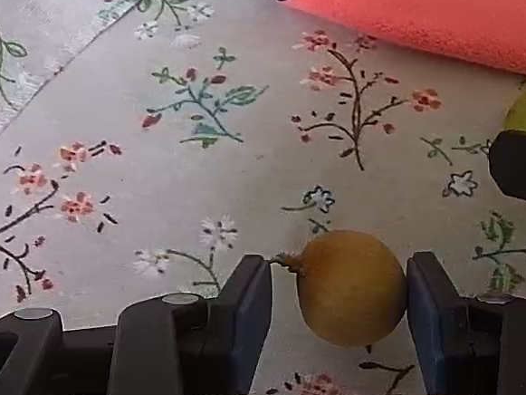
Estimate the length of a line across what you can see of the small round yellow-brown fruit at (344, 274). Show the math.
Actual span ≈ 2.6 cm
Opposite edges: (327, 232), (372, 342)
Span in pixels = sqrt((372 - 327)^2 + (342 - 232)^2) = 119 px
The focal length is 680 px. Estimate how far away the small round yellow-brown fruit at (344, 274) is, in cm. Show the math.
Distance from the camera = focal length * actual span / span in pixels = 680 * 2.6 / 119 = 14.9 cm
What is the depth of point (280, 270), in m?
0.19
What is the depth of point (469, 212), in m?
0.21
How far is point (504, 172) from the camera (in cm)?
19.2
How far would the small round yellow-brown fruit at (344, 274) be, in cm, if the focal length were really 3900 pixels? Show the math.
Distance from the camera = focal length * actual span / span in pixels = 3900 * 2.6 / 119 = 85.2 cm
